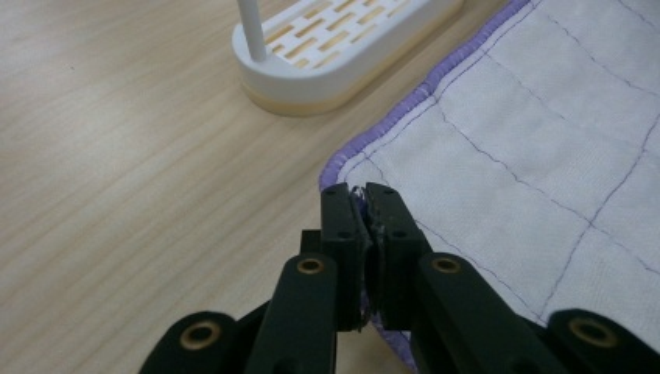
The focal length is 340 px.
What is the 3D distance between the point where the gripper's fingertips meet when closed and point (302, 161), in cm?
5.0

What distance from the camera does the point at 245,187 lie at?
5.76 inches

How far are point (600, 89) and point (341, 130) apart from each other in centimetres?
13.5

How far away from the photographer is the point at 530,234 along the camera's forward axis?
115 millimetres

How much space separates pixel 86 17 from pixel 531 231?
27.9cm

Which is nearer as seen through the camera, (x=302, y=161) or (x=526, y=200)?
(x=526, y=200)

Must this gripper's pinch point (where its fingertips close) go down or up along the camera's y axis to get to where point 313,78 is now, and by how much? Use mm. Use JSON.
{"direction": "up", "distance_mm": 54}

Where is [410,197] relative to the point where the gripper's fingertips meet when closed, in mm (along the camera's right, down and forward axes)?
(20, -3, 13)

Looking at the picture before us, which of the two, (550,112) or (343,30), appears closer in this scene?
(550,112)

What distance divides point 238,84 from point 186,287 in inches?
4.25

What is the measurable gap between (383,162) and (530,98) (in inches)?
3.75

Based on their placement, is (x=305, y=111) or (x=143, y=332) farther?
(x=305, y=111)

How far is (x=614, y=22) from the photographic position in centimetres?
19.0

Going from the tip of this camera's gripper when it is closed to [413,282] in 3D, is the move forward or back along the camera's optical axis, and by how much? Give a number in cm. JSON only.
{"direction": "back", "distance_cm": 3.9}

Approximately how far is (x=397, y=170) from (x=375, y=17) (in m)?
0.106

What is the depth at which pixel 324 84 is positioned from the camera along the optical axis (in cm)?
15.2

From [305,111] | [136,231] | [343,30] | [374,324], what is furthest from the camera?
[343,30]

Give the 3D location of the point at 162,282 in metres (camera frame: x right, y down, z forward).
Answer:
(-0.062, 0.036, 0.125)

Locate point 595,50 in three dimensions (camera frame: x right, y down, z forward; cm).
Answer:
(14.5, -7.4, 18.2)

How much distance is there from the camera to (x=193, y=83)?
0.182 m

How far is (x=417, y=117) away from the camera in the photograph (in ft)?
0.466

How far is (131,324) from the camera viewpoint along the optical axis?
117 millimetres

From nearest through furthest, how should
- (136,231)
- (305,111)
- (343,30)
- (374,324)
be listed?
(374,324), (136,231), (305,111), (343,30)

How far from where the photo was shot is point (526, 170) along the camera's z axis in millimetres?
134

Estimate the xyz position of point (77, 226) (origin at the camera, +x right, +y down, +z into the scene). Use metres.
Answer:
(-0.104, 0.017, 0.138)

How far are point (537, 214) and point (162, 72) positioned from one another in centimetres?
19.5

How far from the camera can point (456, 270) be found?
0.067 m
